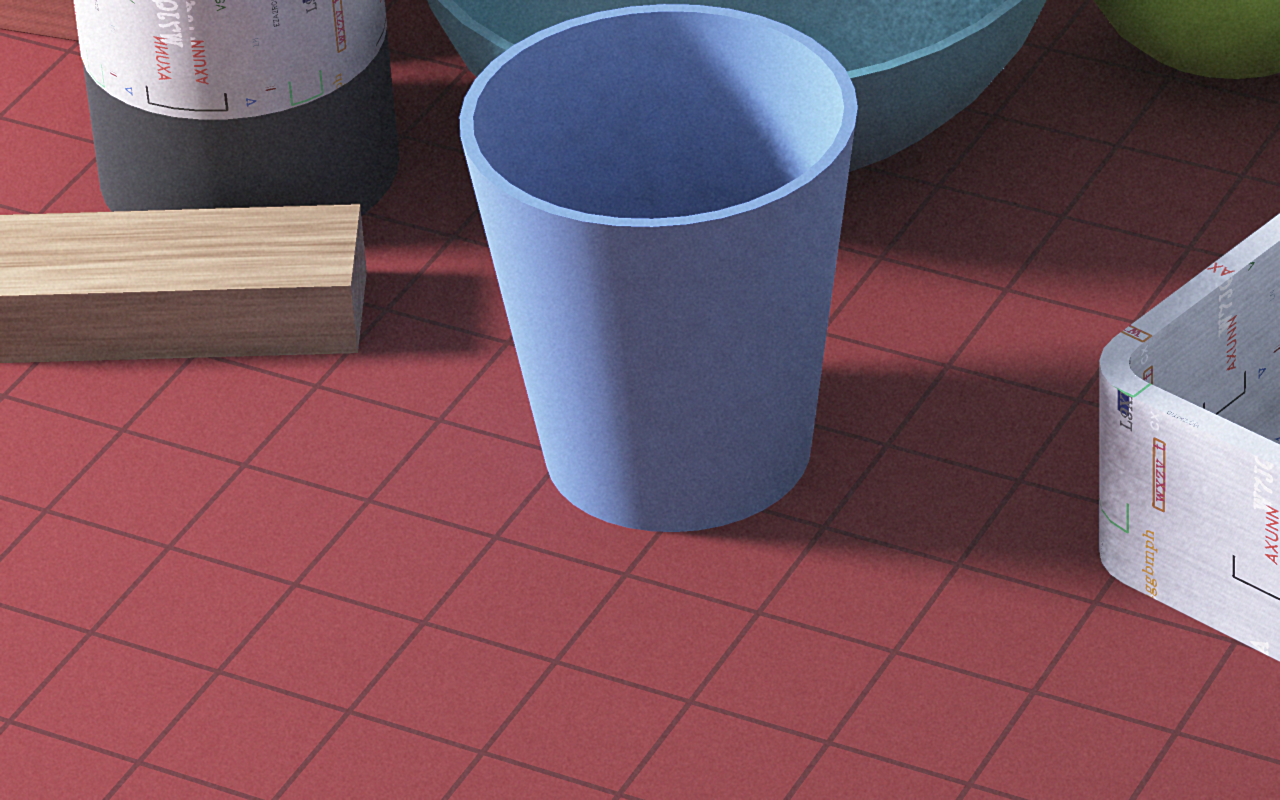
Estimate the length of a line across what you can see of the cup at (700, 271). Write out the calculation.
Physical size ≈ 7.8 cm
Edges: (488, 242), (832, 289)
Size in the image = √((832 - 488)² + (289 - 242)²) = 347 px
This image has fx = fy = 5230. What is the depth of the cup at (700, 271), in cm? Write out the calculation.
Depth = focal length · physical size / size in the image = 5230 · 7.8 / 347 = 117.6 cm
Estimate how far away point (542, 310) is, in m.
1.160
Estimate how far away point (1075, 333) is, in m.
1.248
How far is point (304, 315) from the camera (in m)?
1.250
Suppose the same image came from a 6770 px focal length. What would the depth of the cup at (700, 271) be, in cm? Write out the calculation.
Depth = focal length · physical size / size in the image = 6770 · 7.8 / 347 = 152.2 cm
